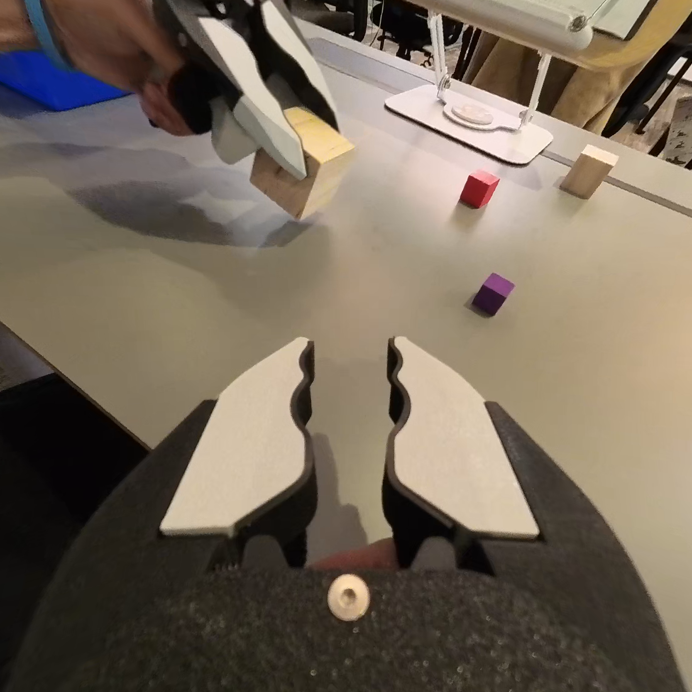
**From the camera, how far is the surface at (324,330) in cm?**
Approx. 23.1 cm

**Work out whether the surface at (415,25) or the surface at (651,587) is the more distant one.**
The surface at (415,25)

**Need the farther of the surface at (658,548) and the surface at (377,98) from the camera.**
The surface at (377,98)

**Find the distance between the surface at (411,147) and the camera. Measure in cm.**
Approx. 43.3 cm

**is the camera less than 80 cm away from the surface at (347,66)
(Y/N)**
Y

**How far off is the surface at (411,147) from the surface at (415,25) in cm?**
Approx. 270.3 cm

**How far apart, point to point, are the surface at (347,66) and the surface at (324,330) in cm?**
Approx. 58.8 cm

